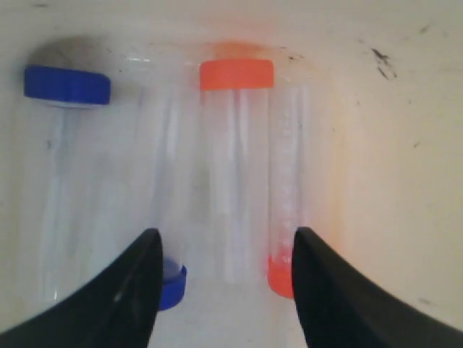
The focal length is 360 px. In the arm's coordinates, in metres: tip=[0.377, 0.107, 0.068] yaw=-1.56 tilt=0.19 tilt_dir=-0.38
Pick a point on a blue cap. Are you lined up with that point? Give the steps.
Blue cap: pixel (45, 83)
Going straight down, the gripper lands at: (218, 200)
Gap right in the picture ≈ -0.069 m
Gap up in the picture ≈ 0.056 m
Picture right, in the arm's axes = (cos(yaw), sin(yaw)) = (cos(-1.56), sin(-1.56)) = (0.011, -1.000)
Picture up, in the arm's axes = (-sin(yaw), cos(yaw)) = (1.000, 0.011)
Move = gap right × picture right + gap up × picture up = -0.069 × (0.011, -1.000) + 0.056 × (1.000, 0.011) = (0.055, 0.070) m
Goal = tip + move = (0.377, 0.107) + (0.055, 0.070) = (0.432, 0.177) m
Distance to move = √(0.055² + 0.070²) = 0.089 m
Lined up (within 0.02 m)? 0.089 ≥ 0.02, so no
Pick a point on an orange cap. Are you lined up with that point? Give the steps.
Orange cap: pixel (280, 278)
Going straight down, the gripper lands at: (218, 200)
Gap right in the picture ≈ 0.033 m
Gap up in the picture ≈ -0.040 m
Picture right, in the arm's axes = (cos(yaw), sin(yaw)) = (cos(-1.56), sin(-1.56)) = (0.011, -1.000)
Picture up, in the arm's axes = (-sin(yaw), cos(yaw)) = (1.000, 0.011)
Move = gap right × picture right + gap up × picture up = 0.033 × (0.011, -1.000) + (-0.040) × (1.000, 0.011) = (-0.040, -0.033) m
Goal = tip + move = (0.377, 0.107) + (-0.040, -0.033) = (0.337, 0.074) m
Distance to move = √((-0.040)² + (-0.033)²) = 0.052 m
Lined up (within 0.02 m)? 0.052 ≥ 0.02, so no
